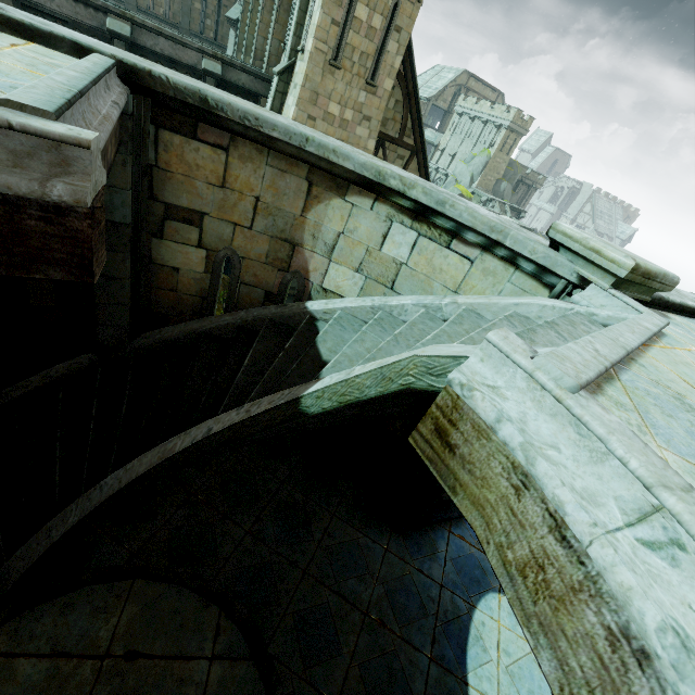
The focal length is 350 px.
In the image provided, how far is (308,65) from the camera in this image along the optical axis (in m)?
12.5

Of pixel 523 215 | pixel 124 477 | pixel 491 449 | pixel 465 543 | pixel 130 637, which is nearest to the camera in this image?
pixel 491 449

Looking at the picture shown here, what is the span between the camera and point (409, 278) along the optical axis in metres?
4.50

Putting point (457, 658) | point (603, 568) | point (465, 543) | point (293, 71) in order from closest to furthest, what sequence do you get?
point (603, 568) < point (457, 658) < point (465, 543) < point (293, 71)

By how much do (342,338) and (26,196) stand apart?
9.63ft

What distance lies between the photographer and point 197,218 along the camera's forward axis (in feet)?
14.4

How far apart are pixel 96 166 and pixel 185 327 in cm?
363

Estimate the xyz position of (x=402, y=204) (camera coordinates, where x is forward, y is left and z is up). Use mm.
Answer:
(4074, -643, 1674)

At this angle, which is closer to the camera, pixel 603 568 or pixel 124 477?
pixel 603 568

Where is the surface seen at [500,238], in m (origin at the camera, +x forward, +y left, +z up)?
(3.73, -1.64, 1.17)

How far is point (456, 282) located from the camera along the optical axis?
13.9ft

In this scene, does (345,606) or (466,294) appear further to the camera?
(345,606)

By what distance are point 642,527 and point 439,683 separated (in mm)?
4854

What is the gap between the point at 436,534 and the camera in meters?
5.82

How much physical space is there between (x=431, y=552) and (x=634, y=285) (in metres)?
4.68

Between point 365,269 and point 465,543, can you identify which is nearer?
point 365,269

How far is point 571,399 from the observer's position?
1.17m

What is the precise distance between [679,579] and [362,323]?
3761mm

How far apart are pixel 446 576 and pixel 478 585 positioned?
542 mm

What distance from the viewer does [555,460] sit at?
3.81 ft

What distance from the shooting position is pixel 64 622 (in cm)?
351

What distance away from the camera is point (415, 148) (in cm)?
1798

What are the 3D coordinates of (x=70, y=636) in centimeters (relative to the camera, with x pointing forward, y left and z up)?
(345, 275, -287)
